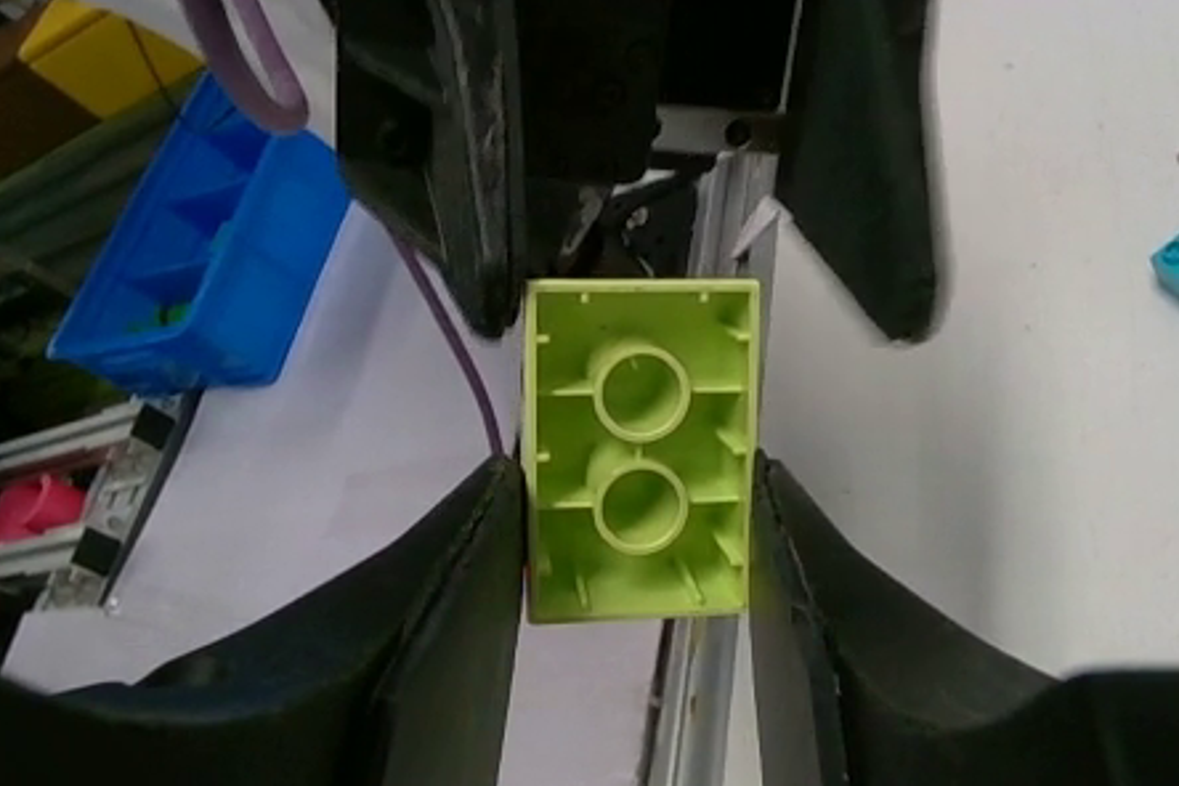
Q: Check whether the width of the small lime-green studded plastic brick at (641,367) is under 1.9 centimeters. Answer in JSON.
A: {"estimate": false}
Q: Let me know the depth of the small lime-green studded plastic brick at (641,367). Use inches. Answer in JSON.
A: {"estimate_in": 5.6}
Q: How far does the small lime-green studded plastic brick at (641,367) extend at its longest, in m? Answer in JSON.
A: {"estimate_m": 0.046}
